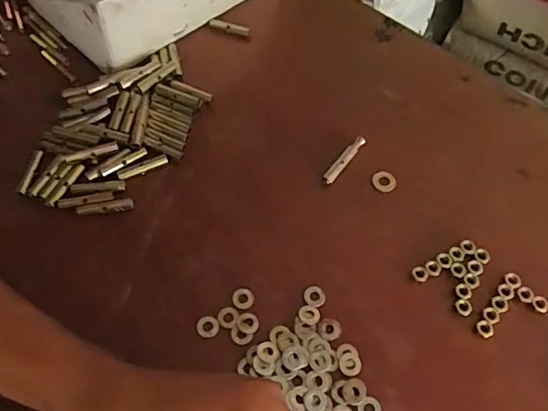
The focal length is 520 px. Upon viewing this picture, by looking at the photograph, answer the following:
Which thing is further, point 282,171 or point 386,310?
point 282,171

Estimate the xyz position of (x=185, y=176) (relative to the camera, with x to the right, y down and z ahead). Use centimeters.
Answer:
(-6.3, -2.0, 37.6)

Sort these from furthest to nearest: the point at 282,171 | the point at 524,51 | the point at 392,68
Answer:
the point at 524,51, the point at 392,68, the point at 282,171

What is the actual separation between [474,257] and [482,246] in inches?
0.42

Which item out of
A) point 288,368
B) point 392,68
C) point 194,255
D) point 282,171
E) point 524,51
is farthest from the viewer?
point 524,51

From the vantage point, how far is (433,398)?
0.30m

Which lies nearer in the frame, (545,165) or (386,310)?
(386,310)

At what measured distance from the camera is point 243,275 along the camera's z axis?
1.113 ft

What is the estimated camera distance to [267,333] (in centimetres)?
31.8

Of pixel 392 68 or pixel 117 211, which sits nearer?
pixel 117 211

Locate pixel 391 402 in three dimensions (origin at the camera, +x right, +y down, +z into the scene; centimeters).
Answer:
(6.7, 11.3, 30.1)

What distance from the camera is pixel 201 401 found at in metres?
0.24

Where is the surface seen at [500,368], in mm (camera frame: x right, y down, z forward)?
(134, 97, 311)

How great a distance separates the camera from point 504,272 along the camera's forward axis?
1.120 ft

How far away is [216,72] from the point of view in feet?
1.42

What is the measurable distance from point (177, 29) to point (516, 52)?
814 mm

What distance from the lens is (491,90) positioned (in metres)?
0.43

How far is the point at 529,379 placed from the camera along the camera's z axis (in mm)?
309

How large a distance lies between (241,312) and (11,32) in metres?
0.31

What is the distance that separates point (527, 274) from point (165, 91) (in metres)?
0.29

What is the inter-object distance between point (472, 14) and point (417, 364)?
89.4 cm

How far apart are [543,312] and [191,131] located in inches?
10.53

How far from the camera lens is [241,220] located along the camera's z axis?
0.36m
